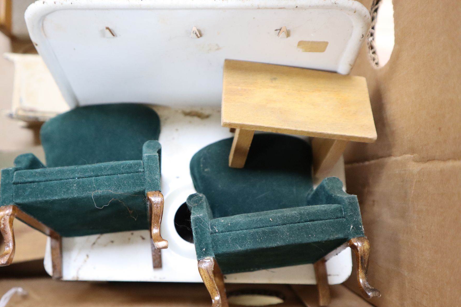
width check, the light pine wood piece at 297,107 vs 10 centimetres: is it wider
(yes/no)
No
